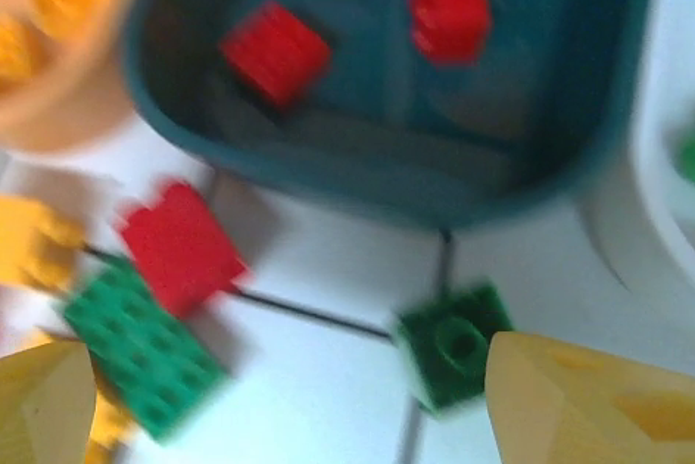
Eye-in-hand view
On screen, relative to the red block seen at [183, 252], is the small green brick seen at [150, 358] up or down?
Down.
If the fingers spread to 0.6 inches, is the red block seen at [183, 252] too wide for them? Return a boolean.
True
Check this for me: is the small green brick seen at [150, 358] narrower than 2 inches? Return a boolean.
True
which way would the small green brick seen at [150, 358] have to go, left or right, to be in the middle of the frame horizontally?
Right.
